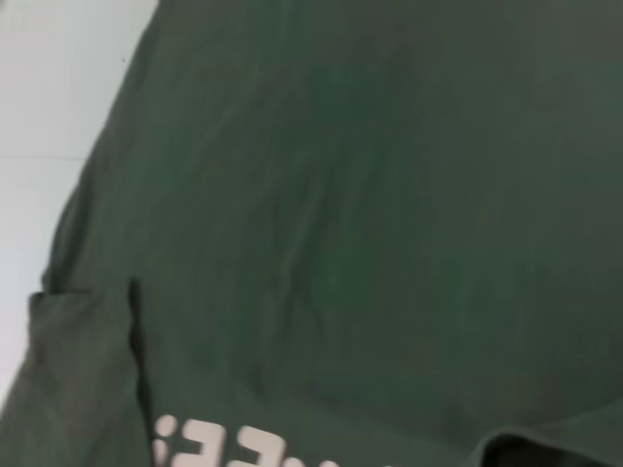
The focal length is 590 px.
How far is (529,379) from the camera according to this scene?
11.90 inches

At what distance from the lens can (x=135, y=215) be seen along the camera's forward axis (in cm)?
48.9

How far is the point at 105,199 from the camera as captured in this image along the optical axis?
0.513 m

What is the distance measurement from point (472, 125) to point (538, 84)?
0.048 metres

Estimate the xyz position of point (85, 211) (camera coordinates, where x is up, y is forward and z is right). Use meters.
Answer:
(0.020, 0.515, -0.201)

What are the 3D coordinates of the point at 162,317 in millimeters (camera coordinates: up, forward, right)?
(-60, 427, -112)

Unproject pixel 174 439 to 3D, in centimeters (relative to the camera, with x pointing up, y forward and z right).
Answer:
(-13.0, 37.7, -9.0)

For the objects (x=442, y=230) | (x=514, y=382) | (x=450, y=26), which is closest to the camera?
(x=514, y=382)

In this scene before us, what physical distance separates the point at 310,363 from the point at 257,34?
0.312 m

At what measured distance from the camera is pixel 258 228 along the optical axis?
0.427 metres

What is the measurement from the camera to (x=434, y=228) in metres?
0.367

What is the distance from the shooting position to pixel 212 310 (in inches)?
16.18

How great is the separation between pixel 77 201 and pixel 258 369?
254mm

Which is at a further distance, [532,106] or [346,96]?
[346,96]

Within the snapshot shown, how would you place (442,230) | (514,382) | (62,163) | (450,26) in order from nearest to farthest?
(514,382) < (442,230) < (450,26) < (62,163)

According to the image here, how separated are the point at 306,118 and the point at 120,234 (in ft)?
0.589

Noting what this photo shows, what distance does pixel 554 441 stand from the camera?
0.280 m

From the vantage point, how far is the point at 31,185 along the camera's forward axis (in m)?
0.571

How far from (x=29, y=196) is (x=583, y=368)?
498 mm

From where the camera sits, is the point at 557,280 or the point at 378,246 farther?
the point at 378,246

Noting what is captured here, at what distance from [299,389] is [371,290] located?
7.4cm

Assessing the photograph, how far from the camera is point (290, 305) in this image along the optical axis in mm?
386

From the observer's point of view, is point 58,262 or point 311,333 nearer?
point 311,333
